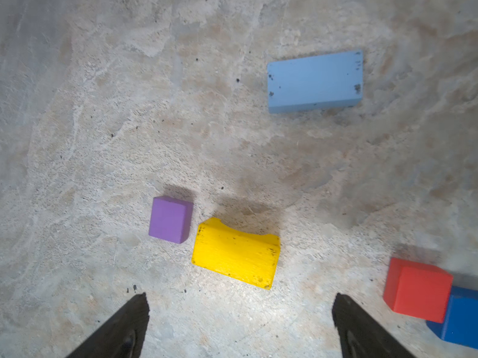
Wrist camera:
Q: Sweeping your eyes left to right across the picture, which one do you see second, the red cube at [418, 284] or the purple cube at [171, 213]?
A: the red cube
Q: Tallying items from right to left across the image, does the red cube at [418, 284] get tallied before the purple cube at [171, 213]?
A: yes
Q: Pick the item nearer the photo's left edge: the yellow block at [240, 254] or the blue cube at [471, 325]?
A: the yellow block
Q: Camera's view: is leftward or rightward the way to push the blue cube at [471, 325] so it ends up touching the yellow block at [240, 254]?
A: leftward
